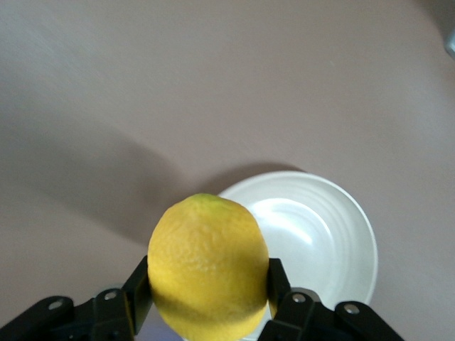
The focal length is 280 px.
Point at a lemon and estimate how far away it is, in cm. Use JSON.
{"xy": [207, 257], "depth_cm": 11.6}
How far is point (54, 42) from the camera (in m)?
0.20
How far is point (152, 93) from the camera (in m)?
0.23
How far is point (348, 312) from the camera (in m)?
0.10
